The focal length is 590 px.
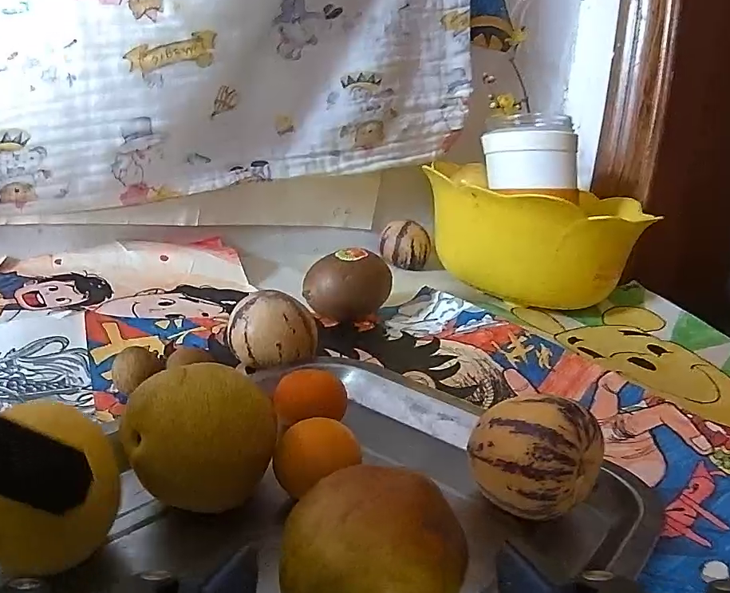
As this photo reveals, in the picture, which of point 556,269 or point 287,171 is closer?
point 556,269

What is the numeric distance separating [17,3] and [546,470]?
0.449 m

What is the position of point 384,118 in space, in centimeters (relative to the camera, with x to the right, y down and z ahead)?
(1.7, -16.6, 53.7)

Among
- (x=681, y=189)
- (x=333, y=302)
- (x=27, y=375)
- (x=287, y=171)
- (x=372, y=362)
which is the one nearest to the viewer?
(x=27, y=375)

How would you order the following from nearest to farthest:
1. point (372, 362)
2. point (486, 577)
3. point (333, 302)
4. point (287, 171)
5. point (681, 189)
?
point (486, 577) < point (372, 362) < point (333, 302) < point (287, 171) < point (681, 189)

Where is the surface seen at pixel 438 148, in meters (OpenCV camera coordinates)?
(0.071, -0.148, 0.577)

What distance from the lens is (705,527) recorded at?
0.662 ft

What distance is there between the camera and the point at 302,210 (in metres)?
0.560

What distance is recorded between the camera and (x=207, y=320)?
1.273ft

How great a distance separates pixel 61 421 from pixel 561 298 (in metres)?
0.399

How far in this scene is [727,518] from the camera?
0.202m

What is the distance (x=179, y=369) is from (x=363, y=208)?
0.404m

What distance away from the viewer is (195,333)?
0.369 m

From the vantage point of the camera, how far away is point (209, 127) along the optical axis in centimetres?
47.1

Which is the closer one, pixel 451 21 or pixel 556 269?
pixel 556 269

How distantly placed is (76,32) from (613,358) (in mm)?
466

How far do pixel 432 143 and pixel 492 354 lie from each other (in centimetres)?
28.2

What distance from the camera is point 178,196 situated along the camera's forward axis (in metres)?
0.490

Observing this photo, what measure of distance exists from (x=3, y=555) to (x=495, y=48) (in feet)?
1.949

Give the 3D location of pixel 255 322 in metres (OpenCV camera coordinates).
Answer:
(-0.059, 0.013, 0.319)

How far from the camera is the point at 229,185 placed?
0.496 m

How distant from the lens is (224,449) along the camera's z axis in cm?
18.8

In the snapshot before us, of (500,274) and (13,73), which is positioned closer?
(13,73)
